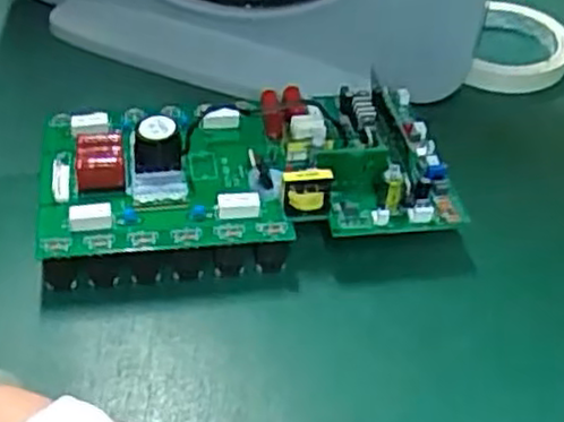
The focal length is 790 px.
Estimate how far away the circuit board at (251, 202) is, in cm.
46.6
